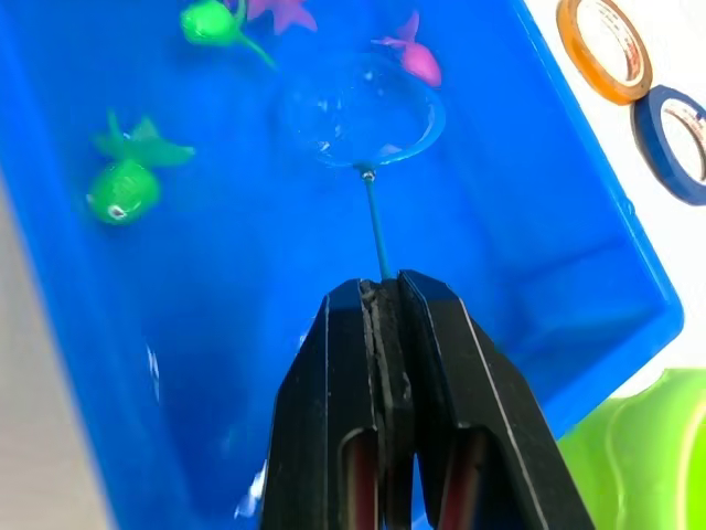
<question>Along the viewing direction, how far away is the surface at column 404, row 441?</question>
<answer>63 mm</answer>
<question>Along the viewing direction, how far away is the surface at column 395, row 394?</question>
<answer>64 mm</answer>
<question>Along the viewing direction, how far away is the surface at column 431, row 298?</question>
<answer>75 mm</answer>
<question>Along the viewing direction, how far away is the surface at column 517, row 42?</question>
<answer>205 mm</answer>
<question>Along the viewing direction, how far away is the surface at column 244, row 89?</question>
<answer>192 mm</answer>
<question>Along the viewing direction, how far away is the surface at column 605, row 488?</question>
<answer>178 mm</answer>
